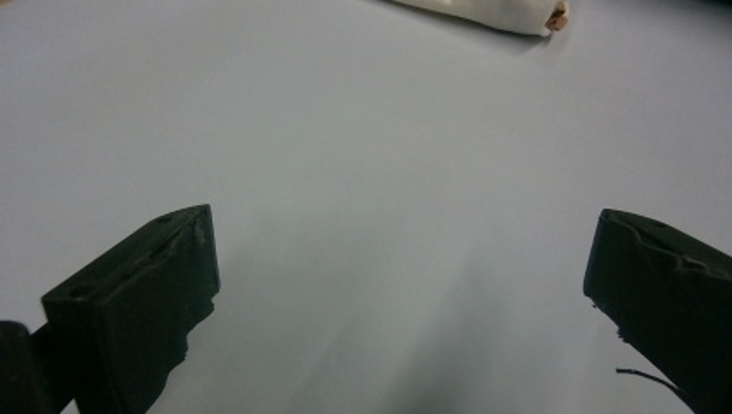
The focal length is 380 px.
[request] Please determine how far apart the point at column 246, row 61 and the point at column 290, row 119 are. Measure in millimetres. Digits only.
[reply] 66
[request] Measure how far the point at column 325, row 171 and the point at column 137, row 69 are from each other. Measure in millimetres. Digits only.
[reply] 147
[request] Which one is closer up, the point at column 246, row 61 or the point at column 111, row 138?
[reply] point at column 111, row 138
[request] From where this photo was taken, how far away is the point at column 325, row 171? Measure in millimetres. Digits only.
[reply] 186
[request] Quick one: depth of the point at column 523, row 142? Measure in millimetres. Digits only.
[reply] 203
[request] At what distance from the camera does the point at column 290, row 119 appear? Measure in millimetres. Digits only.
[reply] 207
